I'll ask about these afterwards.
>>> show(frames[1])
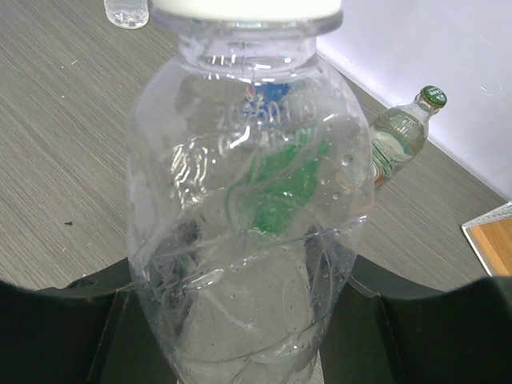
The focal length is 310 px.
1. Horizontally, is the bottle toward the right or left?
Right.
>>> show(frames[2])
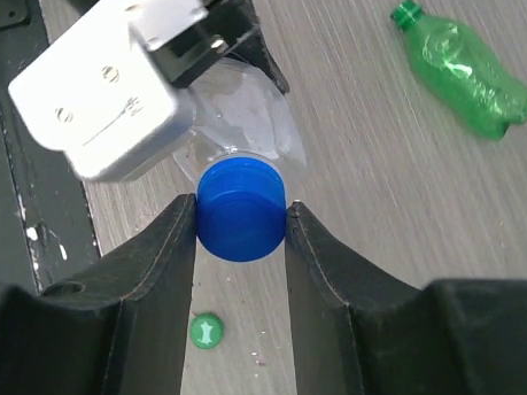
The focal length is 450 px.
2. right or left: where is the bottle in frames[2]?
Right.
